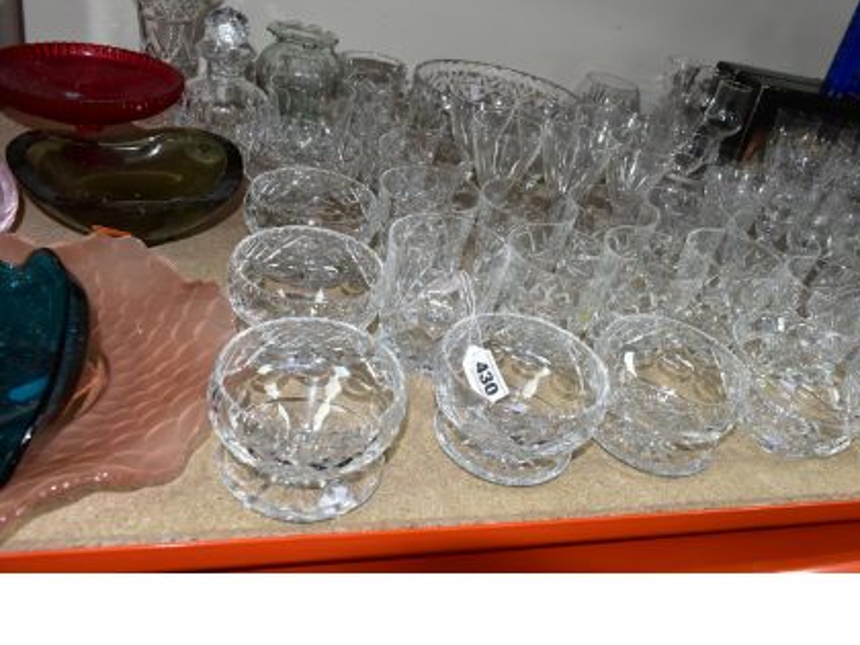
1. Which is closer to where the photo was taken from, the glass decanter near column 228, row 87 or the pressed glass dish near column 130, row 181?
pressed glass dish
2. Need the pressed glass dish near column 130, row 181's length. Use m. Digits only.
0.226
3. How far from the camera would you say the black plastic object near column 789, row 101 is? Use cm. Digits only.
134.7
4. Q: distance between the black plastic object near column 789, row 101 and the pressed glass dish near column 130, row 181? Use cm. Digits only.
78.5
